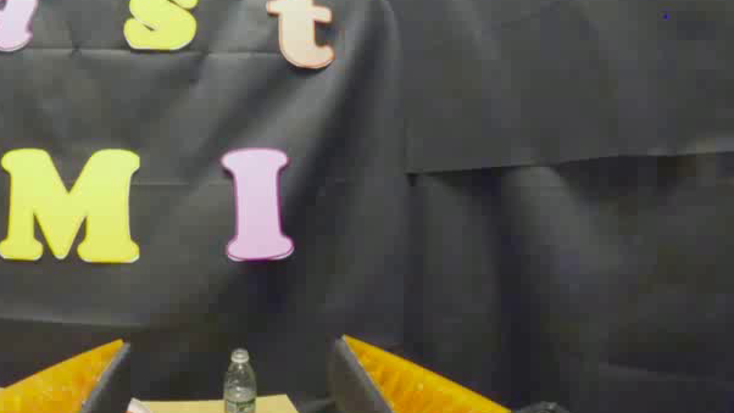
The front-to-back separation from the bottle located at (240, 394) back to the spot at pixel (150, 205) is 18.1 centimetres.
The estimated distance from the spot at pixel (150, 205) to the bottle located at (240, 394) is 52.2 centimetres.
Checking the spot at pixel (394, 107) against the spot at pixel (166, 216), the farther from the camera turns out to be the spot at pixel (394, 107).
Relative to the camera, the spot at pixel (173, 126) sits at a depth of 83.0 centimetres.
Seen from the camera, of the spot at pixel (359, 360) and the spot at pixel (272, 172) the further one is the spot at pixel (272, 172).
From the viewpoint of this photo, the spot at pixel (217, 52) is 88.2 centimetres away.
